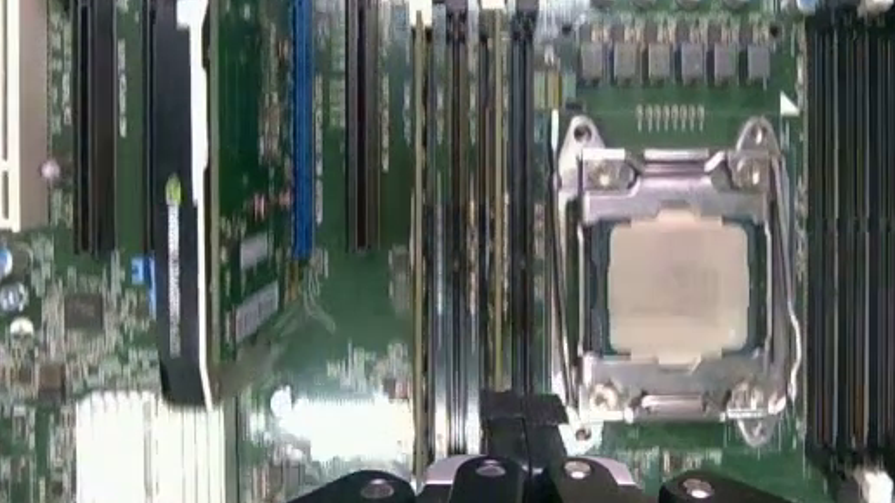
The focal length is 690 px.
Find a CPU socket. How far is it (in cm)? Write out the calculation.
Pixel: (677, 318)
Edges: (676, 150), (676, 420)
Size in pixels = 420 - 150 = 270 px
Physical size ≈ 8.4 cm
Depth = focal length × physical size / size in pixels = 690 × 8.4 / 270 = 21.5 cm
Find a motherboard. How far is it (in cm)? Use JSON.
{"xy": [330, 132], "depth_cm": 21.3}
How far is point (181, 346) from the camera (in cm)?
14.3
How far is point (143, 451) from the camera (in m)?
0.20
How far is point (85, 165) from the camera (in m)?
0.20
